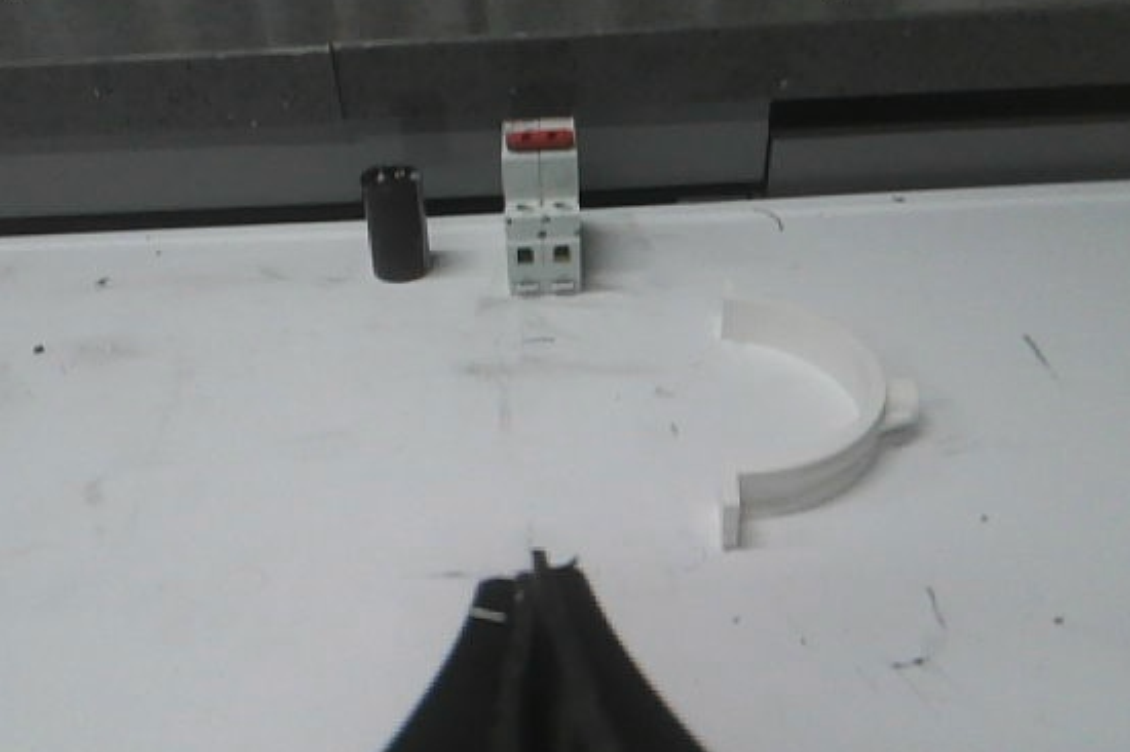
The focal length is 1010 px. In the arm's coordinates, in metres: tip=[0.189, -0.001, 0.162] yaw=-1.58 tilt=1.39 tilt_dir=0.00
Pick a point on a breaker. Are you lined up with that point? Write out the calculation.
Breaker: pixel (539, 151)
Where the gripper would land, going straight down: below the image
Error right in the image ≈ 0.002 m
Error up in the image ≈ 0.371 m
Image right, in the arm's axes = (cos(yaw), sin(yaw)) = (cos(-1.58), sin(-1.58)) = (-0.009, -1.000)
Image up, in the arm's axes = (-sin(yaw), cos(yaw)) = (1.000, -0.009)
Move = error right × image right + error up × image up = 0.002 × (-0.009, -1.000) + 0.371 × (1.000, -0.009) = (0.371, -0.005) m
Target = tip + move = (0.189, -0.001) + (0.371, -0.005) = (0.560, -0.006) m
Length of the move = √(0.371² + (-0.005)²) = 0.371 m
Lined up (within 0.02 m)? 0.371 ≥ 0.02, so no
